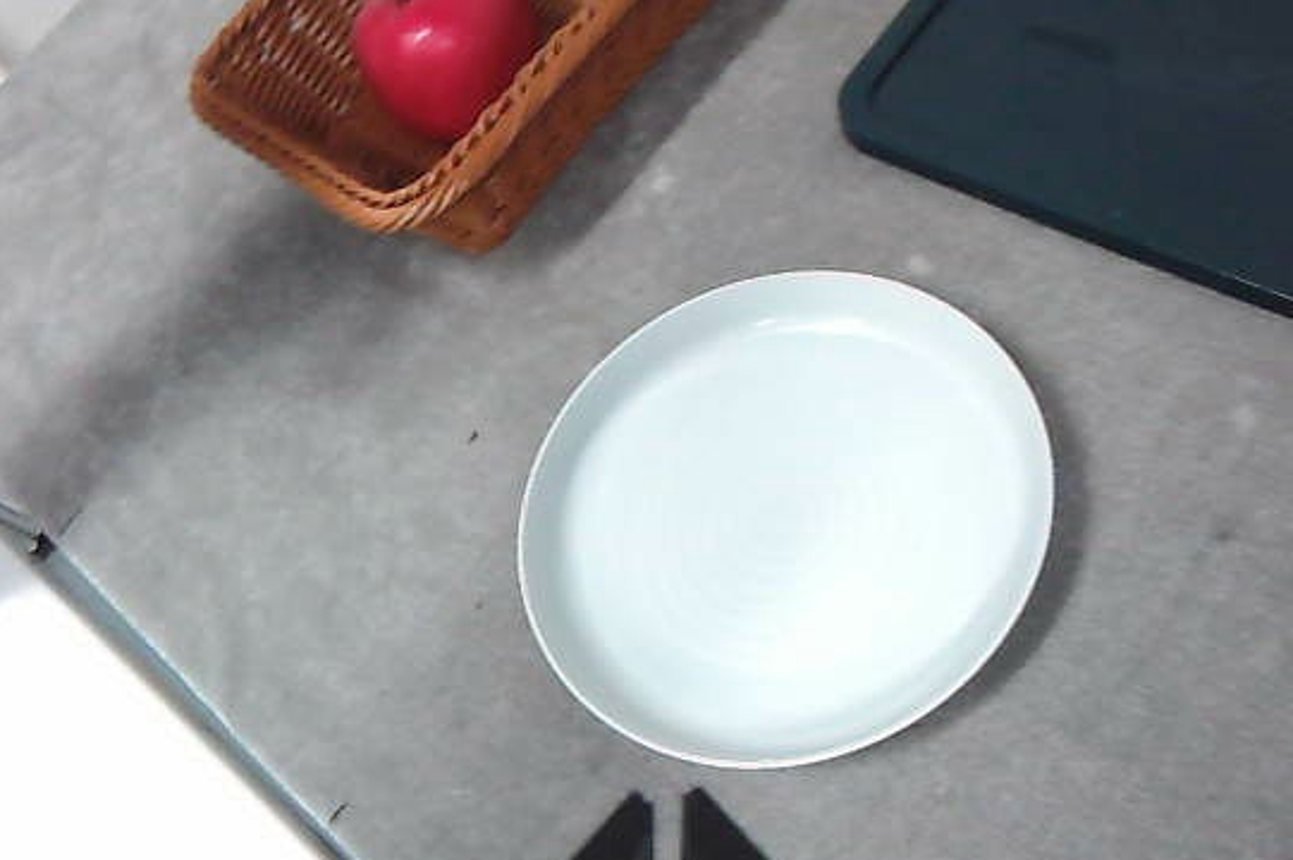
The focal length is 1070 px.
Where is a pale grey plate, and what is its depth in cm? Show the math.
Location: (787, 512)
Edge pixels: (593, 711), (979, 326)
Apparent size = √((979 − 593)² + (711 − 326)²) = 545 px
Physical size ≈ 18.4 cm
Distance from the camera = focal length × physical size ÷ apparent size = 1070 × 18.4 ÷ 545 = 36.1 cm
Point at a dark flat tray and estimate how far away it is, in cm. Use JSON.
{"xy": [1169, 142], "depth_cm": 38.3}
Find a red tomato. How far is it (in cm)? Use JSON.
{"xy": [438, 56], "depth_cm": 45.6}
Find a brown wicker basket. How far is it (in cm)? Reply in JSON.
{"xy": [474, 175], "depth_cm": 42.0}
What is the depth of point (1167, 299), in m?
0.36
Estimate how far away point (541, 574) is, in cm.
39.3
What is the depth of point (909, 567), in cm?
35.7
